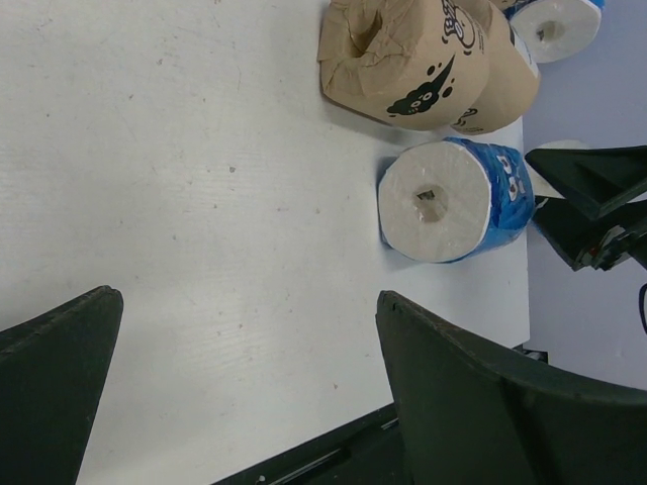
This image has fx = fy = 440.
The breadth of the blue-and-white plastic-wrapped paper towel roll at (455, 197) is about 137 millimeters.
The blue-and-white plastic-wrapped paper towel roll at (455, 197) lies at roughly 371 millimeters from the camera.
